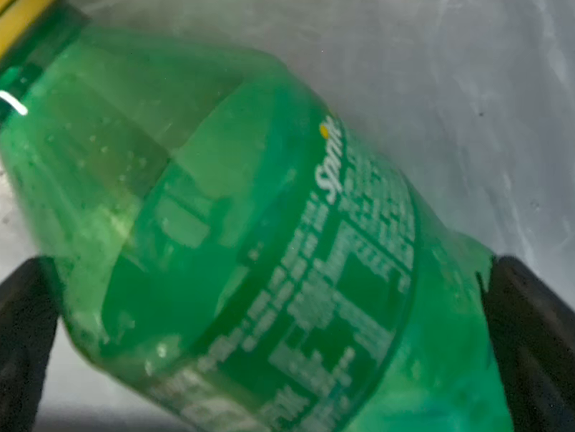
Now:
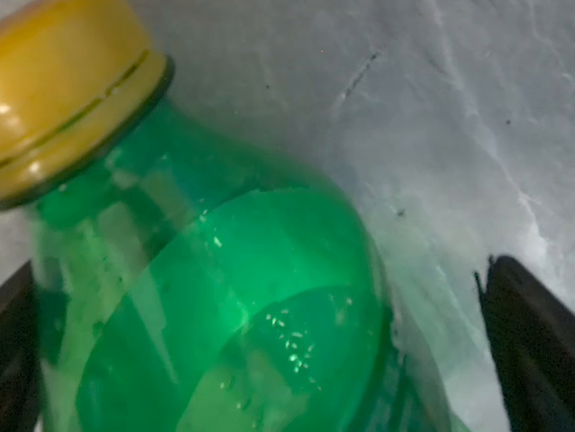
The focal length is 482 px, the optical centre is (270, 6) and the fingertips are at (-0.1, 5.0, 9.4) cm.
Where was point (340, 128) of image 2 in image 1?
[444, 21]
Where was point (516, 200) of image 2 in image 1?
out of view
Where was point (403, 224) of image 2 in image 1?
[482, 125]
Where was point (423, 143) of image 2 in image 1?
[508, 52]
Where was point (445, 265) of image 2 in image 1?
[511, 174]
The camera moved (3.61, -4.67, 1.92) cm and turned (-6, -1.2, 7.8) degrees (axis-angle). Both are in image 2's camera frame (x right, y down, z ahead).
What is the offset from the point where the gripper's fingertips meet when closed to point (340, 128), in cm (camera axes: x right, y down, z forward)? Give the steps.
In image 1: (444, 21)
Lens distortion: small
Corrected for the turn = (444, 21) rotated by (6, 1.2, -7.8) degrees = (453, -54)
Disparity in y = -54 − 128 = -182 px
Pixels from centre = -54 − 6 = -60 px
Depth = (focal length × move down − pixels from centre × move ahead) ÷ disparity = (482 × (-4.67) − (-60) × 1.92) ÷ (-182) = (-2250.94 − (-115.2)) ÷ (-182) = -2135.74 ÷ (-182) = 11.7 cm
Right of the camera ≈ 1.7 cm
Down from the camera ≈ 2.8 cm
From the fingertips = (right, down, depth) − fingertips = (1.7, 2.8, 11.7) − (-0.1, 5.0, 9.4) = (1.8, -2.2, 2.3) cm
Between the fingers? no
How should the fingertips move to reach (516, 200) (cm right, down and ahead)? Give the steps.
In image 1: out of view, so can't triangulate
Depth by eye ≈ 14.1 cm
Right of the camera ≈ 7.2 cm
Down from the camera ≈ 5.3 cm
From the fingertips = (right, down, depth) − fingertips = (7.2, 5.3, 14.1) − (-0.1, 5.0, 9.4) = (7.3, 0.3, 4.7) cm
Between the fingers? no
